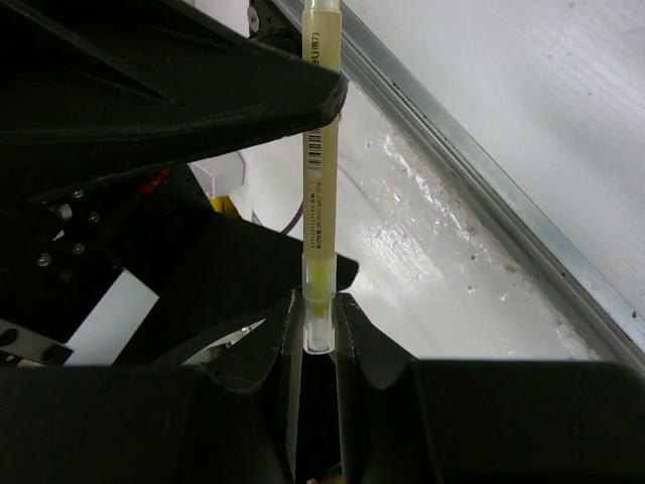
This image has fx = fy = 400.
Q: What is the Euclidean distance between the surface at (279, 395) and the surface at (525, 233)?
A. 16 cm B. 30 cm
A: B.
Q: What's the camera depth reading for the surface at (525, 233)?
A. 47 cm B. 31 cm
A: B.
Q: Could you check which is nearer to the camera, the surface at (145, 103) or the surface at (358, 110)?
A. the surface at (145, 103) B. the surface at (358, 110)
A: A.
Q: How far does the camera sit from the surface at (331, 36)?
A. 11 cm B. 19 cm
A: A.
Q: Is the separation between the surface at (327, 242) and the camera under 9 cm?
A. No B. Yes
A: A.
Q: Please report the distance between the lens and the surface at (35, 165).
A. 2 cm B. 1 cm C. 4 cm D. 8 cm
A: D.
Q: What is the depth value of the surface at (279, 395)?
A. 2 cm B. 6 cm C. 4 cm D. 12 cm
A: B.
